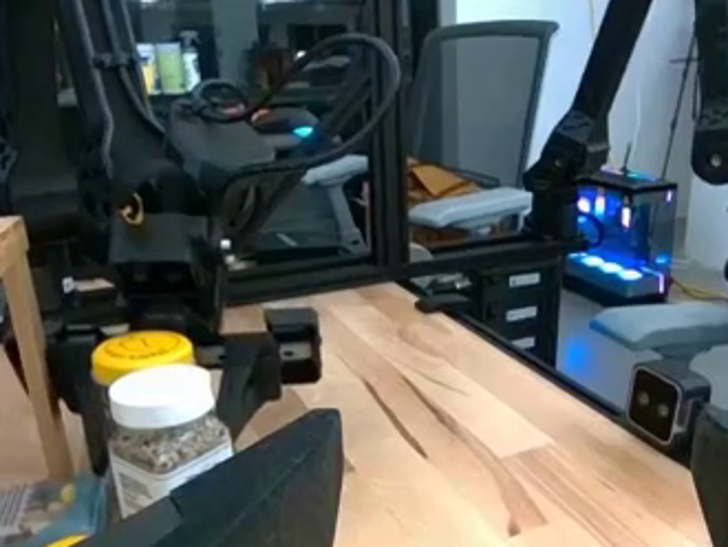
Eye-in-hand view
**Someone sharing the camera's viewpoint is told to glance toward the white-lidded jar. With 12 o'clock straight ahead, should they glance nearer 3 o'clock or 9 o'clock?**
9 o'clock

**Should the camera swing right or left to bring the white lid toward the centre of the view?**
Left

